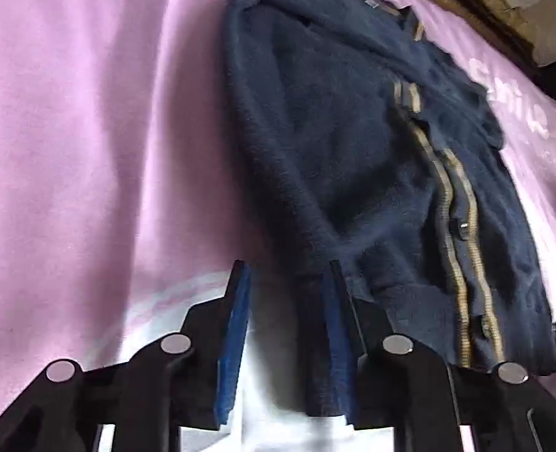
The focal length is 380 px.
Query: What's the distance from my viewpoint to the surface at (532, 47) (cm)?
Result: 73.7 cm
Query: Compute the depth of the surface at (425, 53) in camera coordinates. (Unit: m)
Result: 0.377 m
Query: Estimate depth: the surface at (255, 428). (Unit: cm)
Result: 12.2 cm
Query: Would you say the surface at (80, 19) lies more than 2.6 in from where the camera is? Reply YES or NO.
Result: YES
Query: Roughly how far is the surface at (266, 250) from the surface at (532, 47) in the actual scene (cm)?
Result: 99.0 cm
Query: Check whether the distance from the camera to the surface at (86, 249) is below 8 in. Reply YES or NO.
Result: YES
